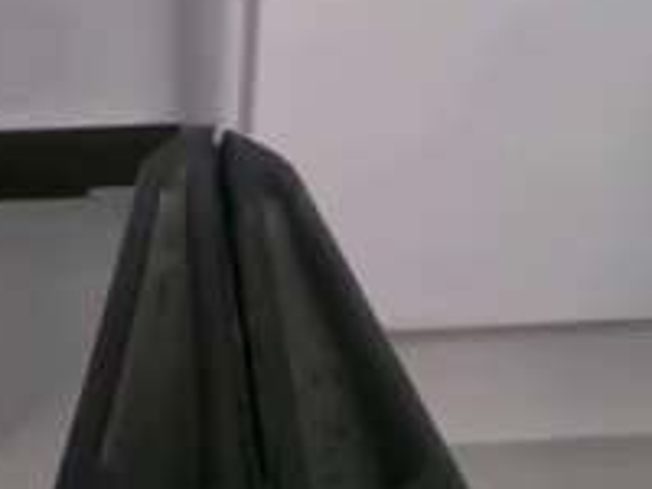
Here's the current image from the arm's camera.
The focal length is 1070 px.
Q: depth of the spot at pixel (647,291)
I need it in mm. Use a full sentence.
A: The depth of the spot at pixel (647,291) is 622 millimeters.
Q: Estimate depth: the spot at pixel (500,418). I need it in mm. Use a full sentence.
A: The camera sees the spot at pixel (500,418) at a depth of 710 millimeters.
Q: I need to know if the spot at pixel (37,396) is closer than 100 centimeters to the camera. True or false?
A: True
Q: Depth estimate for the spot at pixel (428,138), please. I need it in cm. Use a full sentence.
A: The z-distance from the camera to the spot at pixel (428,138) is 50.6 centimeters.
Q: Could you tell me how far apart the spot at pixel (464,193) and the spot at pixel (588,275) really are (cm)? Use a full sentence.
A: The real-world distance between the spot at pixel (464,193) and the spot at pixel (588,275) is approximately 10.4 centimeters.
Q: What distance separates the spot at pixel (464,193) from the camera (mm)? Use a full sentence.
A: The camera sees the spot at pixel (464,193) at a depth of 536 millimeters.
